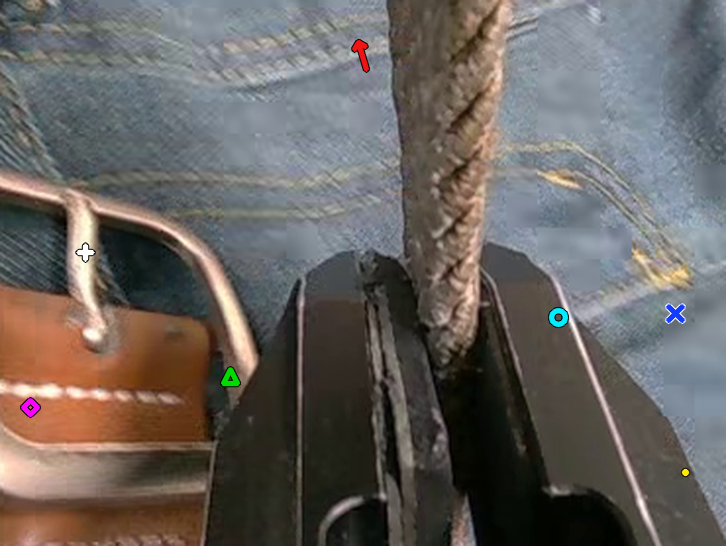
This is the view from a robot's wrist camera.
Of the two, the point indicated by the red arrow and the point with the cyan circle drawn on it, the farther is the point indicated by the red arrow.
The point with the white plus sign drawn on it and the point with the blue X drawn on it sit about 0.128m from each other.
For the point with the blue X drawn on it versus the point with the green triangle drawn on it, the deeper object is the point with the blue X drawn on it.
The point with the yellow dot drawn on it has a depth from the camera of 0.063m.
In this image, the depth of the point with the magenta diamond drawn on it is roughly 0.083m.
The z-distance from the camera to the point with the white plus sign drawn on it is 0.100m.
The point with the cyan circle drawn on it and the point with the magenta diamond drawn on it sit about 0.057m from each other.
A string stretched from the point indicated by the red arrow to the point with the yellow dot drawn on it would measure 0.127m.
